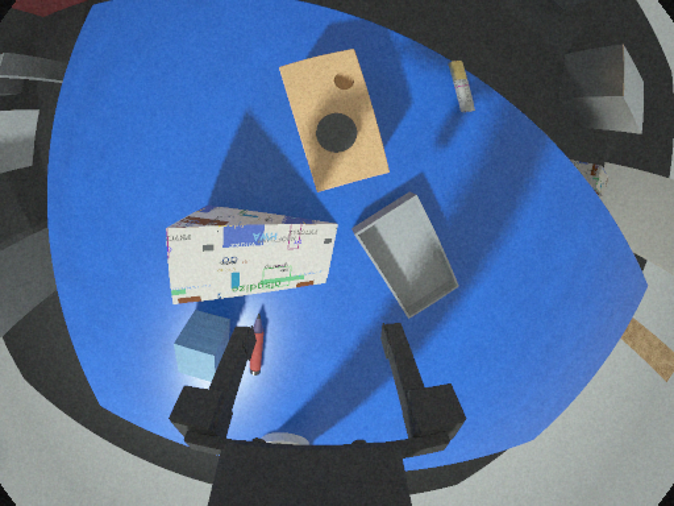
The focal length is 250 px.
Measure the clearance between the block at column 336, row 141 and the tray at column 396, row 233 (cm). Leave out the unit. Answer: 3.7
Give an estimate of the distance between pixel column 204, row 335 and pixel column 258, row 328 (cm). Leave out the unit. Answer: 5.8
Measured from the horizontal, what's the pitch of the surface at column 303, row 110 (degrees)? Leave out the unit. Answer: 0
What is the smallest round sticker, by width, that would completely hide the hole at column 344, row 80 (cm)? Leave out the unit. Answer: 1.3
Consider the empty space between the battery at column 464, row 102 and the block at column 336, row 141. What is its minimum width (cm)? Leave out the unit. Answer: 9.8
